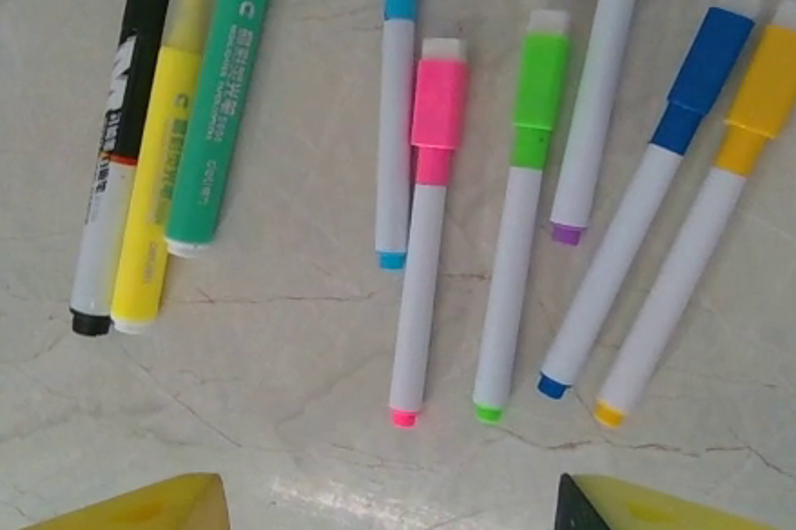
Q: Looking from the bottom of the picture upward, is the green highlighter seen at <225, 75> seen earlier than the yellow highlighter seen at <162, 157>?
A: No.
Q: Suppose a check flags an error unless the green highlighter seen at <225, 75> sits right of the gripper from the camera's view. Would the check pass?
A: No.
